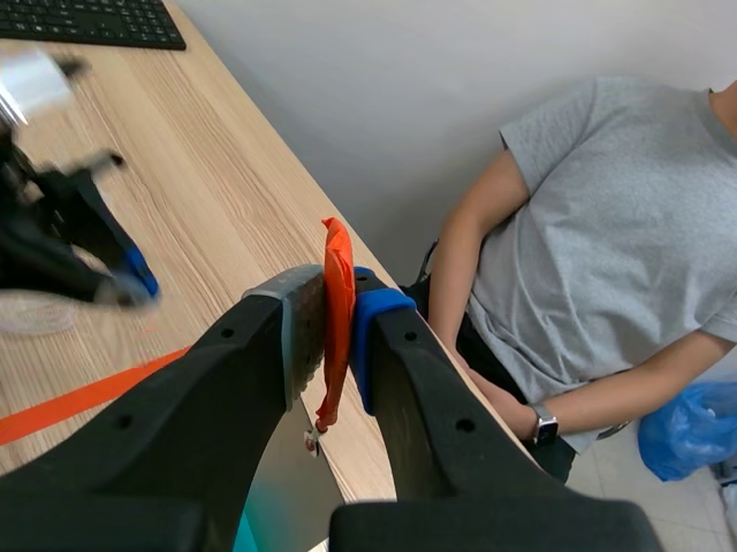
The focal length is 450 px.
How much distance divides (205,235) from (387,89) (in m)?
0.52

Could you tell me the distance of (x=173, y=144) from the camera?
1.869ft

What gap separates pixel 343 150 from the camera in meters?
0.97

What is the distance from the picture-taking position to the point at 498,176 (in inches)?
31.45

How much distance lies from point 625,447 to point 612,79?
4.592 ft

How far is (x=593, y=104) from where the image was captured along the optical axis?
2.366 ft

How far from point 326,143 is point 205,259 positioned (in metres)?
0.55

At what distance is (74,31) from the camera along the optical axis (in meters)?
0.61

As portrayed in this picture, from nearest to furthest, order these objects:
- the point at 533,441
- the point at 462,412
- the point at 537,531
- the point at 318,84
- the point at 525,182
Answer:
the point at 537,531 → the point at 462,412 → the point at 533,441 → the point at 525,182 → the point at 318,84

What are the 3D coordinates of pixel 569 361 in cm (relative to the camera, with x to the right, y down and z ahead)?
(31.0, 14.0, 71.6)

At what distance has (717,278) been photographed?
670 mm

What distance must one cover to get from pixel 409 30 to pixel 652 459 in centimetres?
164.3

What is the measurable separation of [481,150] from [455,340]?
427 mm

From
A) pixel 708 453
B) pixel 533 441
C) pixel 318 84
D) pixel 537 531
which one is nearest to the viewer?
pixel 537 531

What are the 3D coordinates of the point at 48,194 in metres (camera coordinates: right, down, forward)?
(-0.182, -0.044, 0.248)

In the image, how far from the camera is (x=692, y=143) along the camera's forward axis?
0.66m

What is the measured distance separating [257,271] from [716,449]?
1710 millimetres

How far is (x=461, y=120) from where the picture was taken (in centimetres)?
89.7

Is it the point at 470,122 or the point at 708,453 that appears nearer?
the point at 470,122

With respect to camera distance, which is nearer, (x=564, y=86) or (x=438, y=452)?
(x=438, y=452)

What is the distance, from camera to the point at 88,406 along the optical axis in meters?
0.36

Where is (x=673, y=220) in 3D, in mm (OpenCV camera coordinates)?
(444, -80, 665)

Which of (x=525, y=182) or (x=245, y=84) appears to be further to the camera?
(x=245, y=84)
